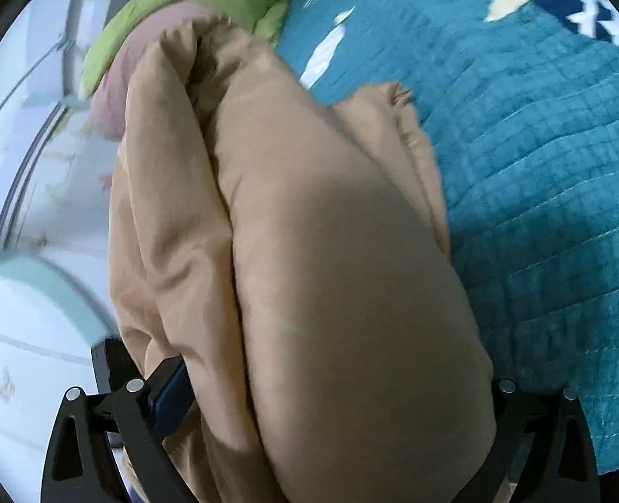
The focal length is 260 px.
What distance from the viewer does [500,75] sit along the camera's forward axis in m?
0.069

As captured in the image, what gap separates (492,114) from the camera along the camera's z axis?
3.15 inches

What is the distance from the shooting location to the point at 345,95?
0.213m

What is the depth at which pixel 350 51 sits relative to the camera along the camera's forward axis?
21.4 cm

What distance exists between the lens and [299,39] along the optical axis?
330mm

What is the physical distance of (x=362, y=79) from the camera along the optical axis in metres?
0.193
